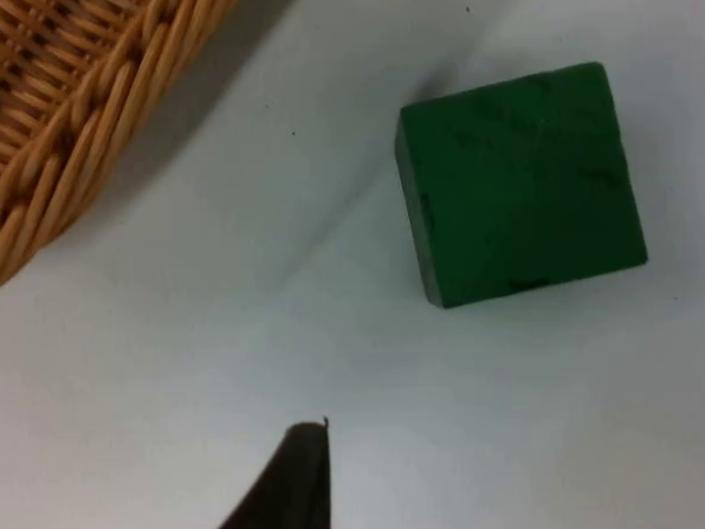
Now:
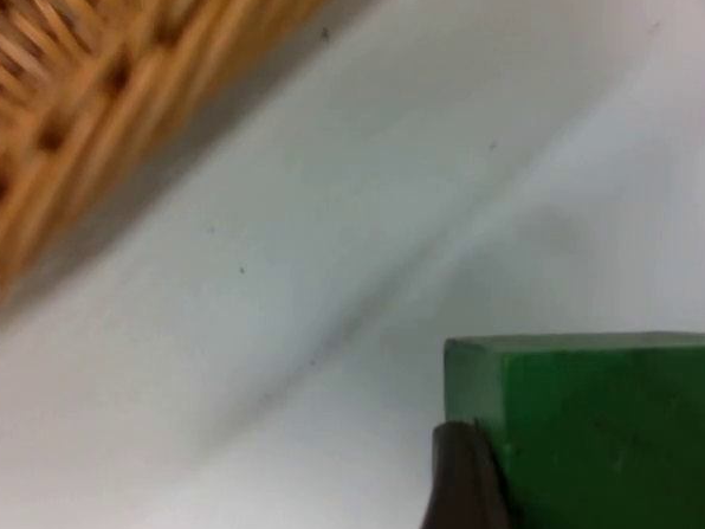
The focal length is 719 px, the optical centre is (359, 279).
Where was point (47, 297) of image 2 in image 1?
[162, 173]
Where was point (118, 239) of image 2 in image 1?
[204, 124]
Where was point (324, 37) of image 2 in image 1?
out of view
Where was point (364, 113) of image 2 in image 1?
[368, 0]
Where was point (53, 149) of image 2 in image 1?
[168, 21]
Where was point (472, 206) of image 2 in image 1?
[460, 57]
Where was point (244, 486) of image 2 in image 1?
[322, 290]
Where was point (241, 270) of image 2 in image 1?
[295, 134]
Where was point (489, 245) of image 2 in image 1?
[477, 85]
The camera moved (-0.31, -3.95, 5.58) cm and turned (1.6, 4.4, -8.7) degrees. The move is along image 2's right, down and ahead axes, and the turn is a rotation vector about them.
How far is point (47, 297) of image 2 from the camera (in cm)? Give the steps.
Same point in image 1: (162, 173)
Lens distortion: small
Corrected for the turn = (162, 173) rotated by (-1.6, -4.4, 8.7) degrees = (120, 158)
Parallax in y = 158 − 297 = -139 px
Pixels from centre = 158 − 279 = -121 px
Depth = (focal length × move down − pixels from centre × move ahead) / parallax = (719 × (-3.95) − (-121) × 5.58) / (-139) = (-2840.05 − (-675.18)) / (-139) = -2164.87 / (-139) = 15.6 cm
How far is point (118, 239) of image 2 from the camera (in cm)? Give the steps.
Same point in image 1: (204, 124)
Lens distortion: small
Corrected for the turn = (204, 124) rotated by (-1.6, -4.4, 8.7) degrees = (171, 116)
Parallax in y = 116 − 239 = -123 px
Pixels from centre = 116 − 279 = -163 px
Depth = (focal length × move down − pixels from centre × move ahead) / parallax = (719 × (-3.95) − (-163) × 5.58) / (-123) = (-2840.05 − (-909.54)) / (-123) = -1930.51 / (-123) = 15.7 cm
